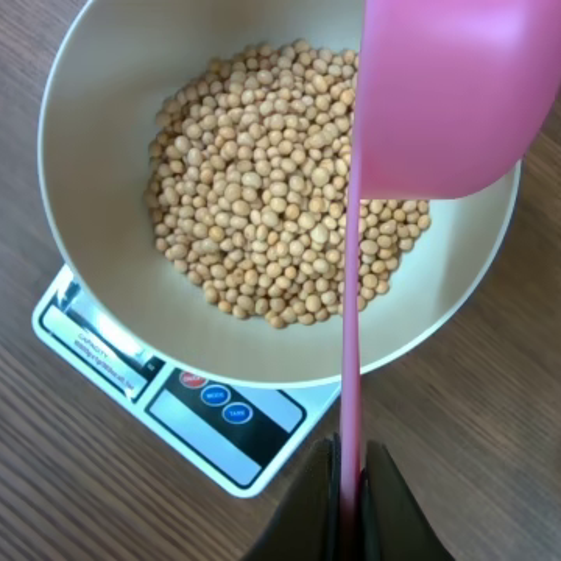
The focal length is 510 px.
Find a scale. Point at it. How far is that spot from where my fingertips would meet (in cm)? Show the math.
Where the fingertips would meet: pixel (349, 465), depth ≈ 9.5 cm
Scale: pixel (236, 427), depth ≈ 25.5 cm
Forward = object depth - fingertip depth = 25.5 - 9.5 = 16.0 cm
Right of the fingertips ≈ -5.7 cm
Down from the fingertips ≈ 4.0 cm
Straight-line distance = √(forward² + right² + down²) = √(16.0² + (-5.7)² + 4.0²) = 17.4 cm
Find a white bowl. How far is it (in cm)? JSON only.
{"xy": [139, 47], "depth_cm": 19.9}
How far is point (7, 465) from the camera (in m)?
0.28
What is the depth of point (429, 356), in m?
0.27
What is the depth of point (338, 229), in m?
0.22
